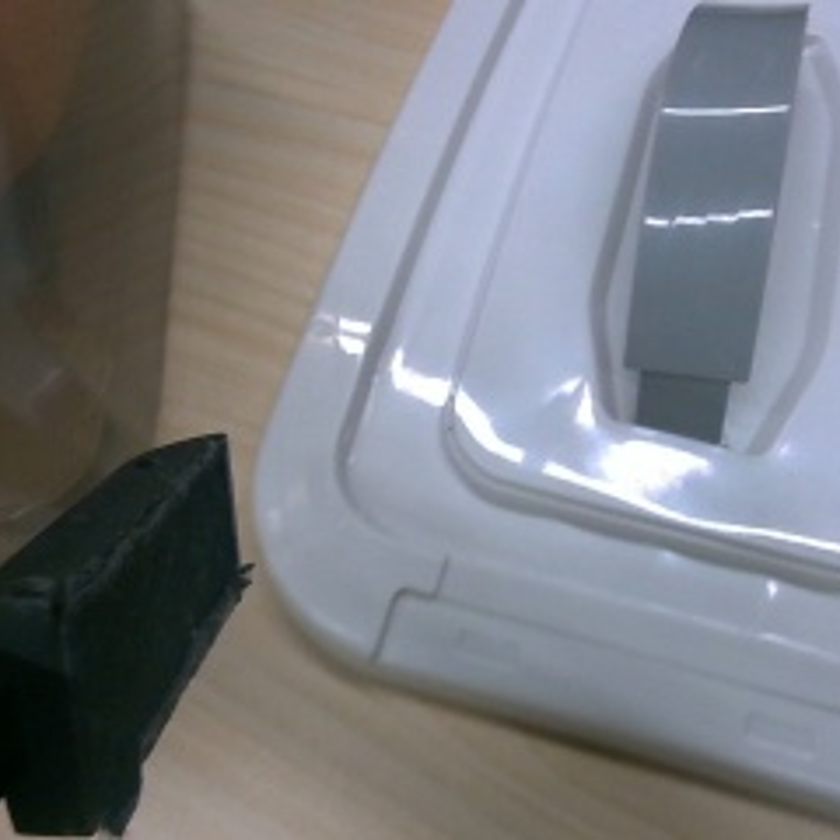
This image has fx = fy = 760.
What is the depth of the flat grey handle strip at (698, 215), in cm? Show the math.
Actual size ~ 2.4 cm
Opposite edges: (642, 207), (770, 227)
Size in the image = sqrt((770 - 642)**2 + (227 - 207)**2) = 130 px
Depth = focal length * actual size / size in the image = 760 * 2.4 / 130 = 14.0 cm
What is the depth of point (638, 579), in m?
0.149
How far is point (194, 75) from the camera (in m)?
0.222
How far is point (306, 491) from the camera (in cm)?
15.3
